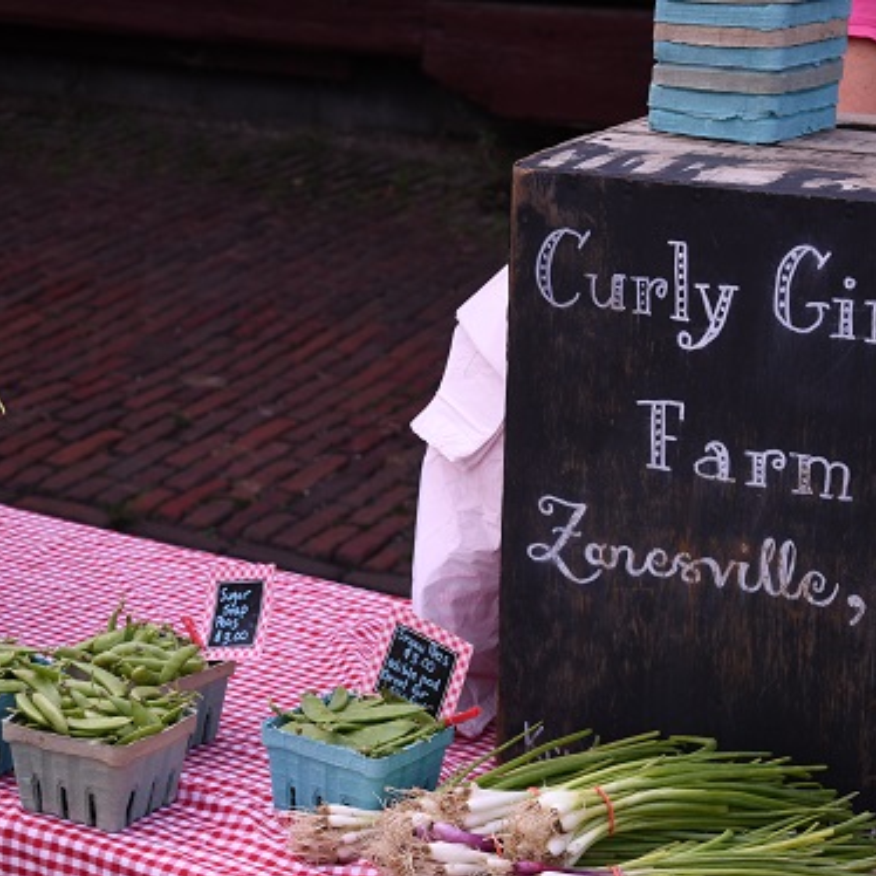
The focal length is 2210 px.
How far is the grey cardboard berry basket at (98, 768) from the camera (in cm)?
234.3
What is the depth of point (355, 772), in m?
2.30
